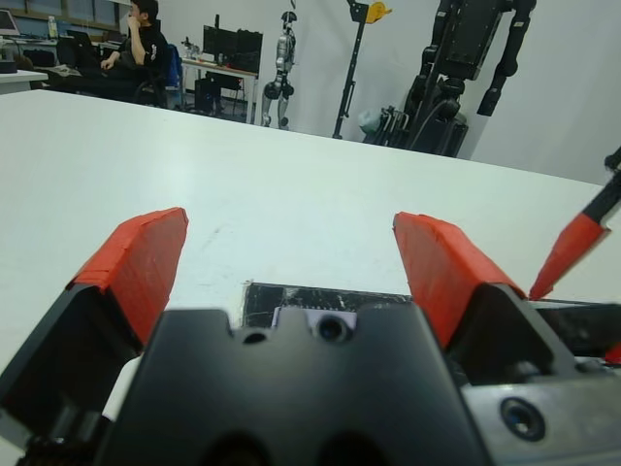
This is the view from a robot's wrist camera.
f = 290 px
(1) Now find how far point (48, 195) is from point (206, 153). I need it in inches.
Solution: about 8.2 in
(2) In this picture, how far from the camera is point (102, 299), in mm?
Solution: about 73 mm
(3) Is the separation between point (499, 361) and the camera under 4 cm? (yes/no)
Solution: no
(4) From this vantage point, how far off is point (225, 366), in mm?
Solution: about 49 mm
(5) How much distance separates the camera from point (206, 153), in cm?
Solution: about 41.1 cm
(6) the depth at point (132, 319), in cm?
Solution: about 8.3 cm
